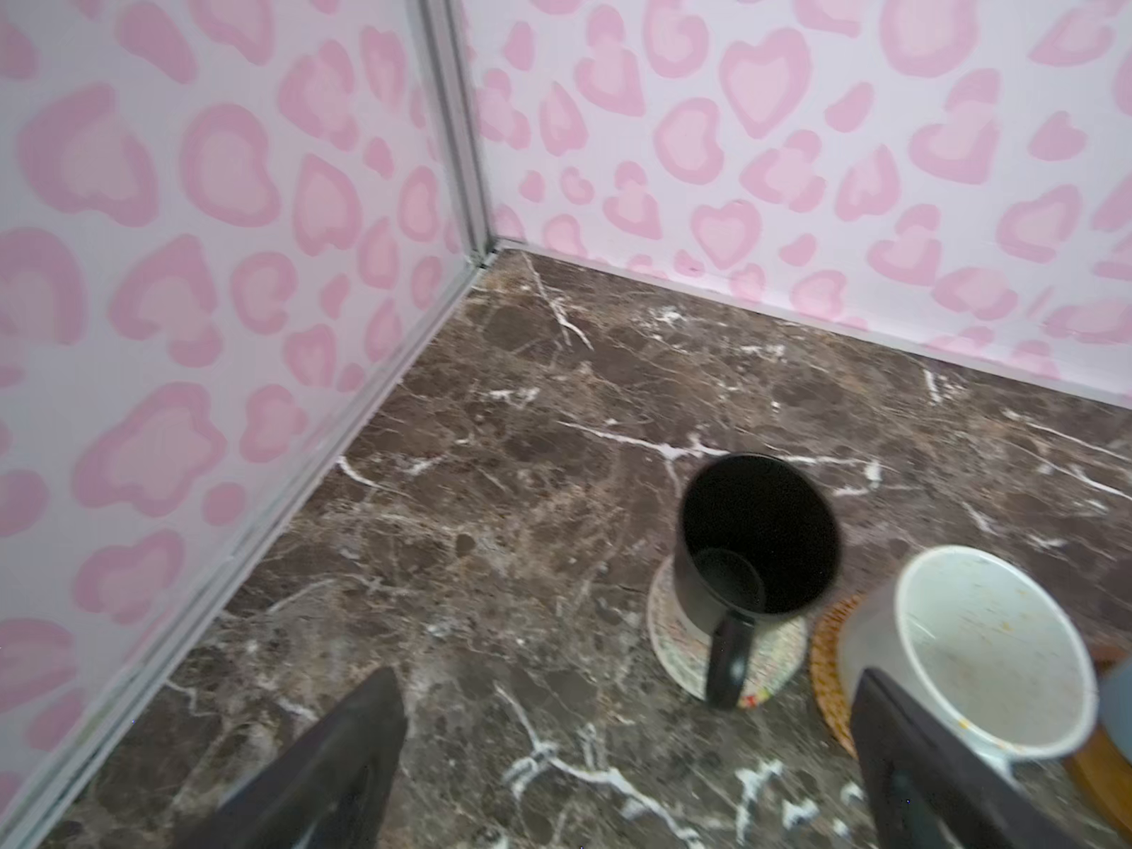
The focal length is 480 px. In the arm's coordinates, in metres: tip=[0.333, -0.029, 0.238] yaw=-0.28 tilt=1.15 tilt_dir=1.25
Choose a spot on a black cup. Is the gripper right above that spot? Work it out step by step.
Black cup: at (756, 552)
Where the gripper would land: (596, 782)
Gap right in the image ~ 0.105 m
Gap up in the image ~ 0.117 m
Image right, in the arm's axes = (cos(yaw), sin(yaw)) = (cos(-0.28), sin(-0.28)) = (0.961, -0.276)
Image up, in the arm's axes = (-sin(yaw), cos(yaw)) = (0.276, 0.961)
Move = gap right * image right + gap up * image up = 0.105 * (0.961, -0.276) + 0.117 * (0.276, 0.961) = (0.133, 0.083) m
Target = tip + move = (0.333, -0.029) + (0.133, 0.083) = (0.466, 0.054) m
Length of the move = sqrt(0.133**2 + 0.083**2) = 0.157 m
Lined up (within 0.02 m)? 0.157 >= 0.02, so no
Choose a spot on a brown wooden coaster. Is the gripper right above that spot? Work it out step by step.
Brown wooden coaster: at (827, 688)
Where the gripper would land: (596, 782)
Gap right in the image ~ 0.144 m
Gap up in the image ~ 0.045 m
Image right, in the arm's axes = (cos(yaw), sin(yaw)) = (cos(-0.28), sin(-0.28)) = (0.961, -0.276)
Image up, in the arm's axes = (-sin(yaw), cos(yaw)) = (0.276, 0.961)
Move = gap right * image right + gap up * image up = 0.144 * (0.961, -0.276) + 0.045 * (0.276, 0.961) = (0.151, 0.004) m
Target = tip + move = (0.333, -0.029) + (0.151, 0.004) = (0.484, -0.025) m
Length of the move = sqrt(0.151**2 + 0.004**2) = 0.151 m
Lined up (within 0.02 m)? 0.151 >= 0.02, so no
